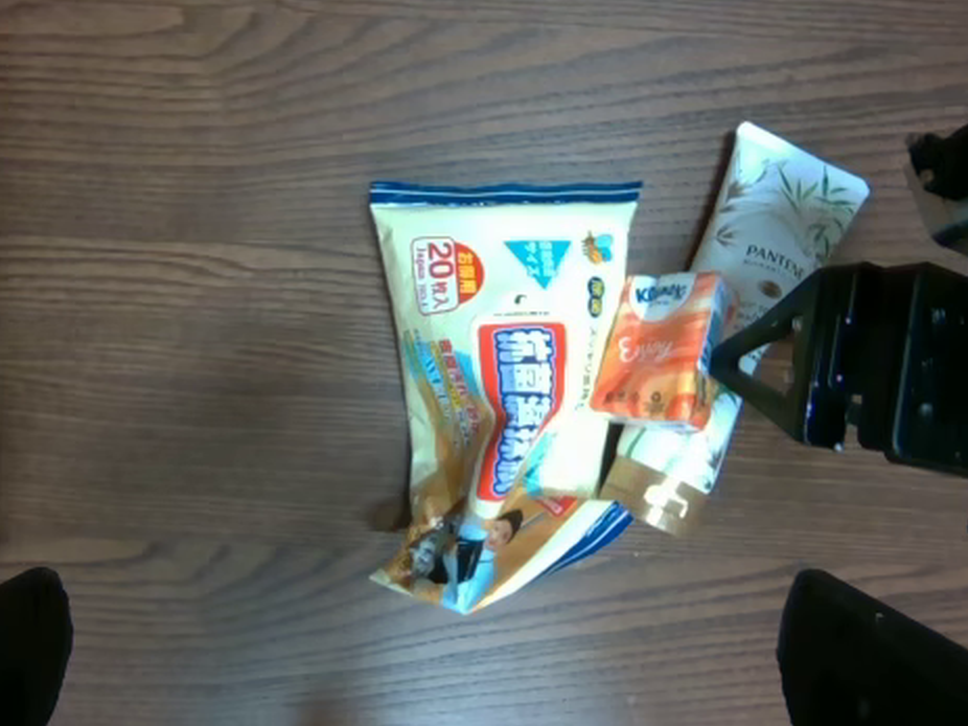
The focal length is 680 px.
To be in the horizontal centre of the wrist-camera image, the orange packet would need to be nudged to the left.
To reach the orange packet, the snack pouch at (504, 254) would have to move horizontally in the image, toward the right.
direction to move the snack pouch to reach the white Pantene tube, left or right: right
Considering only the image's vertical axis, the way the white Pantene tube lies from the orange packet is up.
